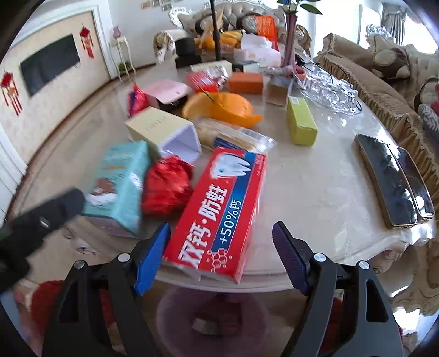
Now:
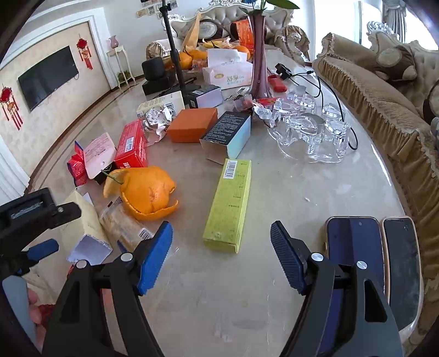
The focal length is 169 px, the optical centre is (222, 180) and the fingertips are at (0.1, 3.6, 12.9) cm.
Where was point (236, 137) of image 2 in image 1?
[290, 87]
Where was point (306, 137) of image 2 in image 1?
[329, 97]
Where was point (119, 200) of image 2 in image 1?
[203, 116]
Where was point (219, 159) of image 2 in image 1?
[279, 100]
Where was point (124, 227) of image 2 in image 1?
[220, 128]
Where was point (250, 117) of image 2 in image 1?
[292, 79]
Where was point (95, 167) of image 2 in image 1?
[168, 96]
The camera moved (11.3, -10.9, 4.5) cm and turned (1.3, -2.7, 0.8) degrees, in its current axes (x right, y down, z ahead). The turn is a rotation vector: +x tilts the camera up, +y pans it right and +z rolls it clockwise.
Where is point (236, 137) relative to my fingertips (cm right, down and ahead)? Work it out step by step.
Match in image 1: (290, 87)
Lens distortion: too large to triangulate
Estimated depth ≈ 20.2 cm
Right of the camera = (x − centre x) × depth / focal length = (236 − 222) × 20.2 / 169 = 1.7 cm
Down from the camera = (y − centre y) × depth / focal length = (137 − 180) × 20.2 / 169 = -5.1 cm
Offset = (right, down, depth) − fingertips = (1.7, -5.1, 20.2) − (0.1, 3.6, 12.9) = (1.6, -8.7, 7.3) cm
Would the fingertips close on that exact spot? no
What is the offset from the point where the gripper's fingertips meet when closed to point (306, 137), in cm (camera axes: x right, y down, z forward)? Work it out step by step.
Match in image 1: (329, 97)
Lens distortion: too large to triangulate
Estimated depth ≈ 21.1 cm
Right of the camera ≈ 11.9 cm
Down from the camera ≈ -5.9 cm
Offset = (right, down, depth) − fingertips = (11.9, -5.9, 21.1) − (0.1, 3.6, 12.9) = (11.8, -9.5, 8.2) cm
Would the fingertips close on that exact spot? no
